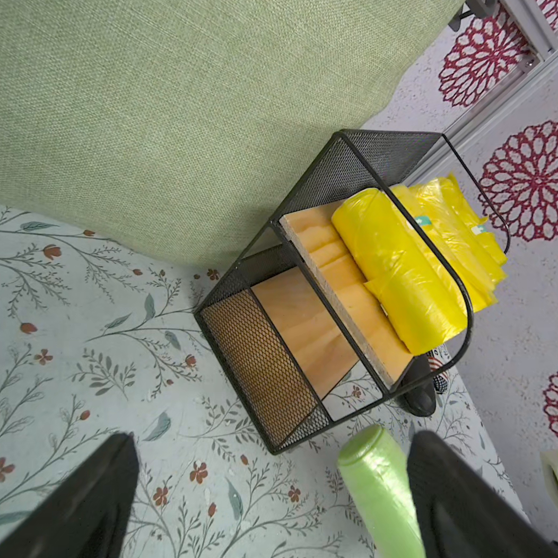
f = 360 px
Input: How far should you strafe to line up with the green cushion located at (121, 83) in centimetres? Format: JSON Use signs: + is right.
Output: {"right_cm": -10.5}
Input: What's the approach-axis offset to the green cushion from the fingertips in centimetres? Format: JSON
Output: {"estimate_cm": 19.3}
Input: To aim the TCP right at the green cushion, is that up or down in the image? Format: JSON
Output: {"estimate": "up"}
